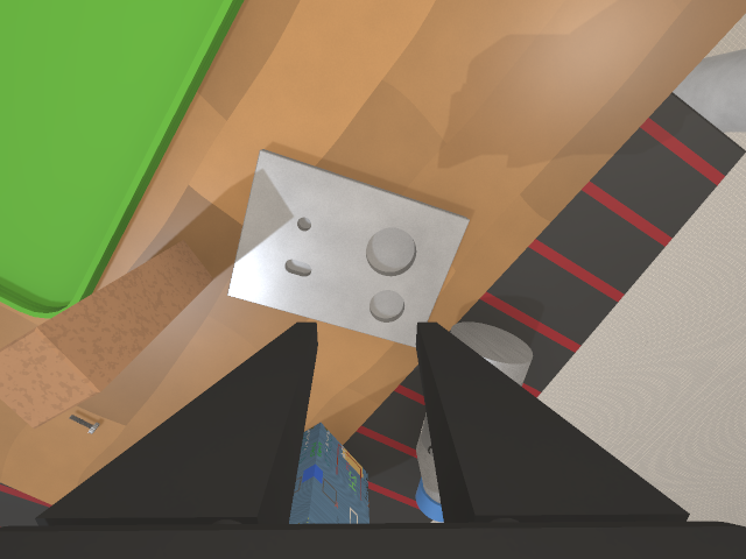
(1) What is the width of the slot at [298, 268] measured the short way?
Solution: 8 millimetres
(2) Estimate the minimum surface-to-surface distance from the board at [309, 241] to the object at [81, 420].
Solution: 136 millimetres
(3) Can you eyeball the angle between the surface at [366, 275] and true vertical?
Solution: 89 deg
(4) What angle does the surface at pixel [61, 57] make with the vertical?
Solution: 90 deg
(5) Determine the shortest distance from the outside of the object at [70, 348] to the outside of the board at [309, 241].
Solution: 11 millimetres
